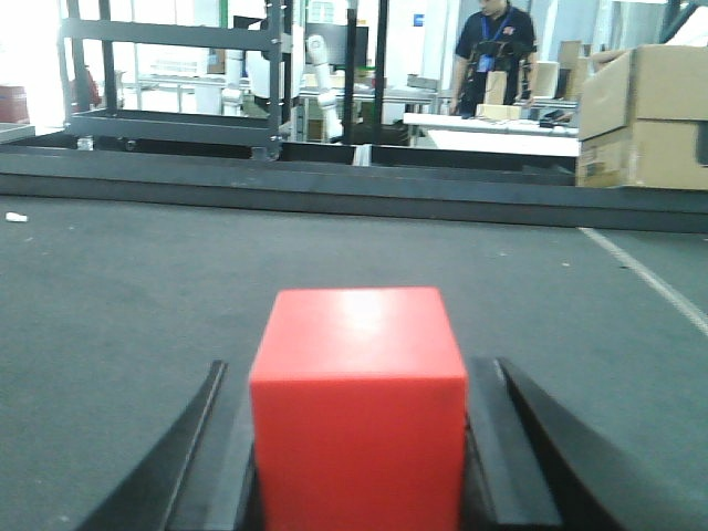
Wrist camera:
Q1. Could you estimate how far the dark grey mat at pixel (x=134, y=287) is from the camera, in cm? No need to be exact.
A1. 69

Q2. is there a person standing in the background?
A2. yes, near the tables

Q3. Less than 100 centimeters from the camera: is that where pixel (x=487, y=124) is? (yes/no)
A3. no

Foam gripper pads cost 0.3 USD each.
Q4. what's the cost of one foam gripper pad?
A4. 0.3 USD

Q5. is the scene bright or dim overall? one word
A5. bright

Q6. Tell me the distance from the camera to the plain bright-red magnetic block at pixel (x=356, y=410). Answer in cm. No need to be exact.
A6. 8

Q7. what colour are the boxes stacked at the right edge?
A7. cardboard brown

